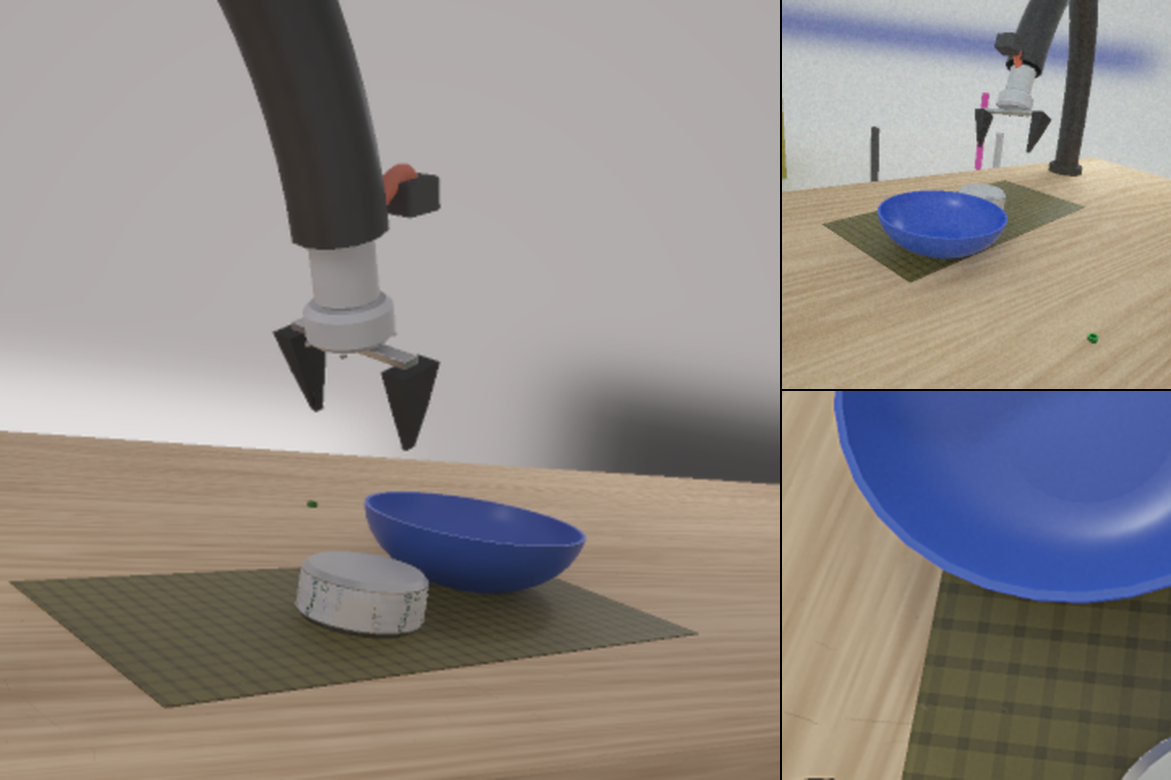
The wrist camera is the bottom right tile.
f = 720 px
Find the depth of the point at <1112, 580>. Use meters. 0.248 m.
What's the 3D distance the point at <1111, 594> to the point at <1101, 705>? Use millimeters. 58 mm.
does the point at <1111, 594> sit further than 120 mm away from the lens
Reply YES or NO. YES.
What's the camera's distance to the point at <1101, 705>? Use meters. 0.264 m.
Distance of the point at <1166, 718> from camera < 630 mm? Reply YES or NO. YES.
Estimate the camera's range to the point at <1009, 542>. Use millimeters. 276 mm.
